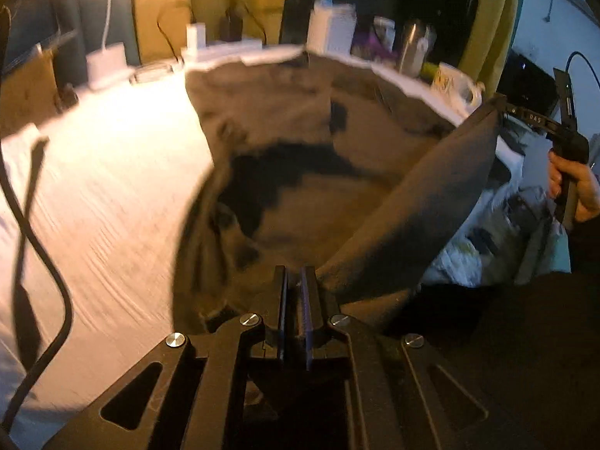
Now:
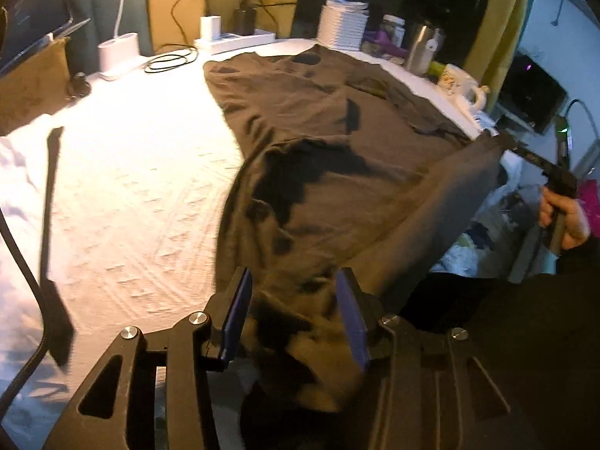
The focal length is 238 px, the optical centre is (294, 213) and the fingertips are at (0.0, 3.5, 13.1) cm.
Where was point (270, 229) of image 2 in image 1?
[233, 239]
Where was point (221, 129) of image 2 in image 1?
[196, 135]
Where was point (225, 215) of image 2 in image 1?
[188, 225]
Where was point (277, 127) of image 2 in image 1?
[252, 132]
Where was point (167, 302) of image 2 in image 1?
[124, 316]
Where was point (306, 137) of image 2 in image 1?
[282, 140]
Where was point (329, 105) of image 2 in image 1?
[311, 107]
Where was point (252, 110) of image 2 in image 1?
[228, 115]
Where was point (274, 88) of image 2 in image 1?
[255, 92]
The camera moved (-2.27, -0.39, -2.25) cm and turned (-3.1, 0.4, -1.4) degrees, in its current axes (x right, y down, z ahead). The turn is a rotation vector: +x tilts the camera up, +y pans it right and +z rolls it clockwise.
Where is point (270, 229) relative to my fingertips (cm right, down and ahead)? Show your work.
Same point in image 1: (233, 239)
Lens distortion: small
With the camera's turn undone = (233, 239) rotated by (3.1, -0.4, 1.4) degrees = (231, 225)
Shift in x = 231 - 270 = -39 px
Pixels from centre = 231 - 294 = -63 px
Depth = (focal length · move right - pixels from centre · move ahead) / shift = (238 · (-2.27) - (-63) · (-2.25)) / (-39) = (-540.26 - 141.75) / (-39) = -682.01 / (-39) = 17.5 cm
Right of the camera = (x - centre x) · depth / focal length = (270 - 294) · 17.5 / 238 = -1.8 cm
Down from the camera = (y - centre y) · depth / focal length = (229 - 213) · 17.5 / 238 = 1.2 cm
From the fingertips = (right, down, depth) - fingertips = (-1.8, 1.2, 17.5) - (0.0, 3.5, 13.1) = (-1.8, -2.3, 4.4) cm
Between the fingers? no
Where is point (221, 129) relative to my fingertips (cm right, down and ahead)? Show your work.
Same point in image 1: (196, 135)
Lens distortion: too large to triangulate
Depth by eye ≈ 24.9 cm
Right of the camera ≈ -8.3 cm
Down from the camera ≈ -9.5 cm
From the fingertips = (right, down, depth) - fingertips = (-8.3, -9.5, 24.9) - (0.0, 3.5, 13.1) = (-8.3, -13.0, 11.8) cm
Between the fingers? no
